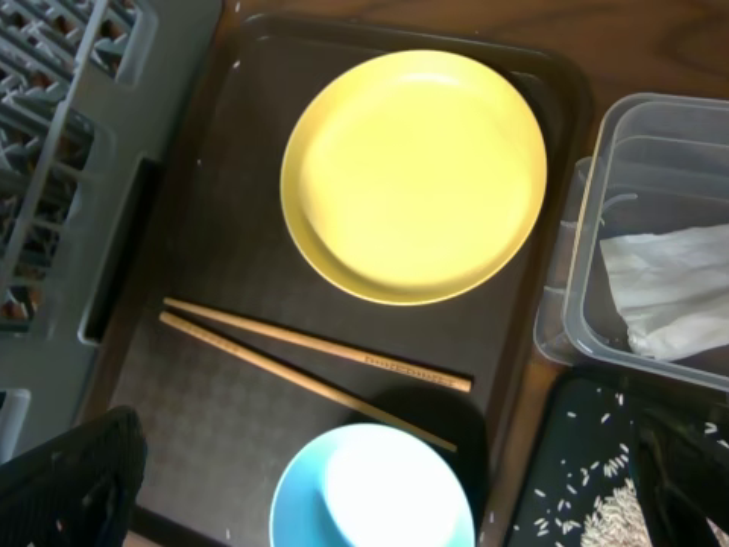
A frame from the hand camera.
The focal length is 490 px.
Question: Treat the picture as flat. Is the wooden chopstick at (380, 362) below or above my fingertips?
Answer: above

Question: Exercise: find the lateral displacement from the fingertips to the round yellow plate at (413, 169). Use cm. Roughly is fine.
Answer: right by 2

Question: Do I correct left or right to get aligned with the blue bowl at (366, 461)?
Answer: left

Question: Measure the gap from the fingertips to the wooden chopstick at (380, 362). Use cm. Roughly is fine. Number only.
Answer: 25

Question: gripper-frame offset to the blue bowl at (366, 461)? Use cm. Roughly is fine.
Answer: left by 1, down by 17, forward by 17

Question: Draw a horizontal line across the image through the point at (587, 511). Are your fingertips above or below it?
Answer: above

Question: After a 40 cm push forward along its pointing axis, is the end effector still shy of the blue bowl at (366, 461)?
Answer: no

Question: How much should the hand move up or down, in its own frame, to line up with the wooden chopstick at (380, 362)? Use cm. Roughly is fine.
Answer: down by 13

